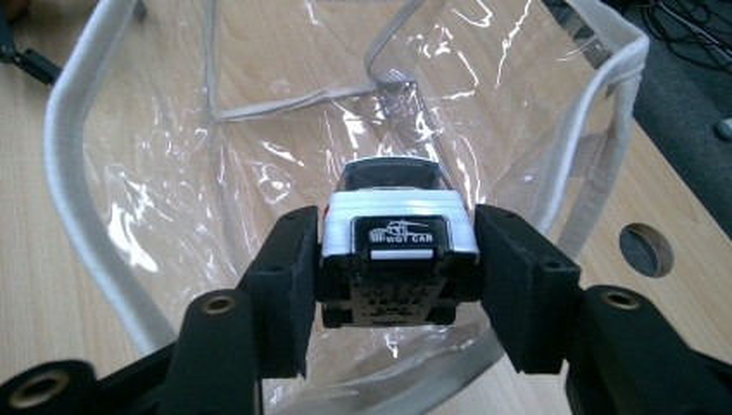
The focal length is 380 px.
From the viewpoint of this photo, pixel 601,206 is 16.4 cm away.
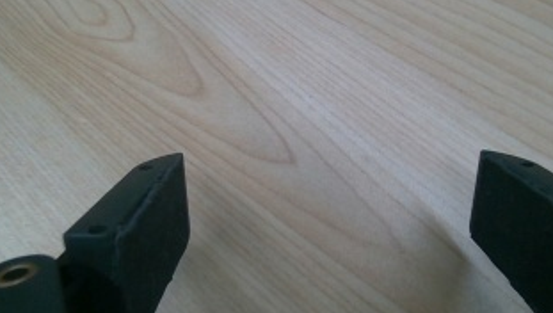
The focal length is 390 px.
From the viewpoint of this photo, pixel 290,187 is 11.7 cm away.
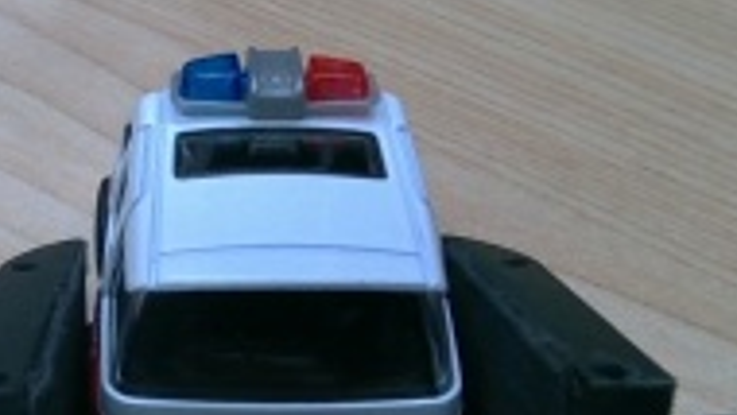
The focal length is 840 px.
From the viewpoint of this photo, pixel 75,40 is 15.1 cm away.
